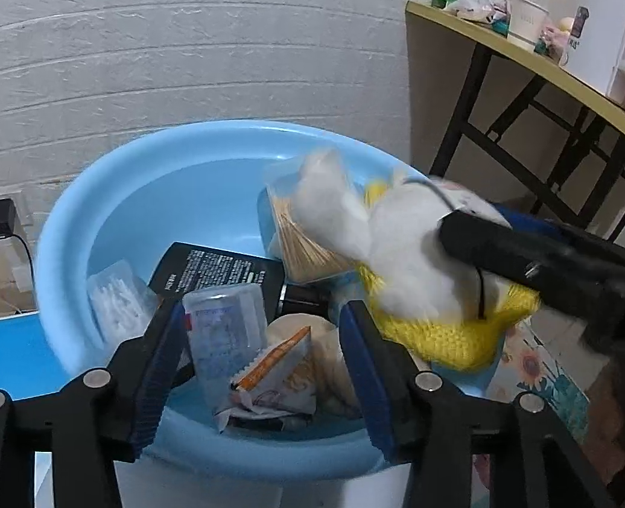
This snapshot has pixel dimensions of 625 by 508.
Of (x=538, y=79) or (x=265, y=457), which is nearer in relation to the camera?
(x=265, y=457)

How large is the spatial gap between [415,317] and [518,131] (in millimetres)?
1047

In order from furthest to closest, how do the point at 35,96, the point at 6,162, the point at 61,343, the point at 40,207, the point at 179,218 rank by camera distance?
1. the point at 40,207
2. the point at 6,162
3. the point at 35,96
4. the point at 179,218
5. the point at 61,343

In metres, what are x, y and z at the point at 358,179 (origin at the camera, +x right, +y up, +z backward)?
(0.037, 0.057, -0.283)

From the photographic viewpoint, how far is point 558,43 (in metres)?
0.531

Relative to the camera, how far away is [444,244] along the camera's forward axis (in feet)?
0.424

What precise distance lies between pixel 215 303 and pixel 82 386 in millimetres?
88

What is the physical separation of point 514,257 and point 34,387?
264 millimetres

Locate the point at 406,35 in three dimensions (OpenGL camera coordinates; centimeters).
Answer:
(22.0, 46.1, -68.6)

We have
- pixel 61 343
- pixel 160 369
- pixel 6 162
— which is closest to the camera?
pixel 160 369

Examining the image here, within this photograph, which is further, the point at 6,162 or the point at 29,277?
the point at 29,277

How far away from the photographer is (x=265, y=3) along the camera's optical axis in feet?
1.707

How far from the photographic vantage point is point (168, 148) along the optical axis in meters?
0.241

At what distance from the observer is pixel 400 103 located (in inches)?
32.15

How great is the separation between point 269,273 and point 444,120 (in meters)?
0.870

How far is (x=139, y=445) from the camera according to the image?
0.066 meters

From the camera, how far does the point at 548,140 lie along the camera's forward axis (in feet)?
3.463

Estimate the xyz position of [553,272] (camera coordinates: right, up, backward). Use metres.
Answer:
(0.077, -0.008, -0.100)

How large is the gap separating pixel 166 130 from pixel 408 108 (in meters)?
0.741

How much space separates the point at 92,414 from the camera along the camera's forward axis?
6.0cm

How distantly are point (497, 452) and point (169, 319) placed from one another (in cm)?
9.4

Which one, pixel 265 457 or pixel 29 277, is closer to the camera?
pixel 265 457

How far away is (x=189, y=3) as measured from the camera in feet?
1.527
